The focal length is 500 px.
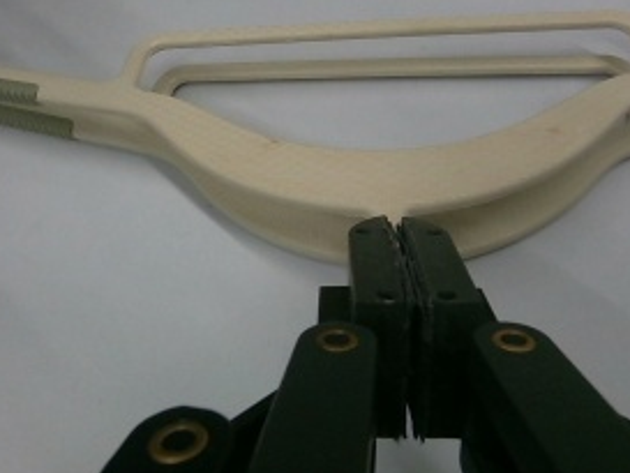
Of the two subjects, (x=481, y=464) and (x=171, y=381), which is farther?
(x=171, y=381)

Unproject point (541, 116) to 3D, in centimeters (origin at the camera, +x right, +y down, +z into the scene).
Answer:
(5.1, -2.7, 10.9)

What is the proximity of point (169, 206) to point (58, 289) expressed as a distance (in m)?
0.04

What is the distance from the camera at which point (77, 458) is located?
0.12 m

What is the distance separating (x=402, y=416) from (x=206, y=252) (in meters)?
0.08

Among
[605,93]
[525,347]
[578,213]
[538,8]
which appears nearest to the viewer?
[525,347]

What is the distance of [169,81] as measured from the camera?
16.8 centimetres

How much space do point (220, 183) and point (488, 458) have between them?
0.08 meters

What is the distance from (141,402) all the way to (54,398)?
2.3 cm

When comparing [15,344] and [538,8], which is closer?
[15,344]

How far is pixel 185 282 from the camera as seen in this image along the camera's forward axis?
0.459 ft

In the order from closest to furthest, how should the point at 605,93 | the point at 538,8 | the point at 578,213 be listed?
the point at 605,93, the point at 578,213, the point at 538,8

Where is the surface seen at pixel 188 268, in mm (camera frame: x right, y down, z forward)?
(-35, 9, 142)

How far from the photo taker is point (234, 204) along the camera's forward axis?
126mm

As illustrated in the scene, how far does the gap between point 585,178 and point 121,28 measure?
0.16 m

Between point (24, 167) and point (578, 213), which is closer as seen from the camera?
point (578, 213)

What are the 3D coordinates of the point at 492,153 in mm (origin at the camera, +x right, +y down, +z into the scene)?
(38, -18, 104)

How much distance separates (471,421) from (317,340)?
0.086ft

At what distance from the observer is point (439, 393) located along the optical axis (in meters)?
0.07

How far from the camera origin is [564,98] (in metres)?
0.15

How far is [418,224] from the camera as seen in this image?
3.69 inches

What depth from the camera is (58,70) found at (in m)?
0.18

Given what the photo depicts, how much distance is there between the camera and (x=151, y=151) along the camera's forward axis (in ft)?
0.51
